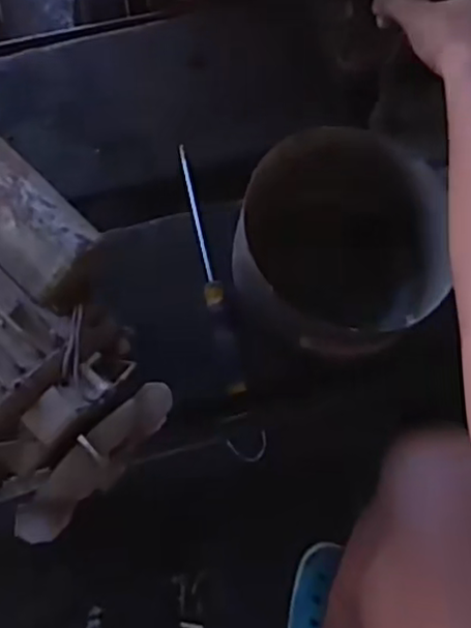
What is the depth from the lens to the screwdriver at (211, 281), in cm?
64.1
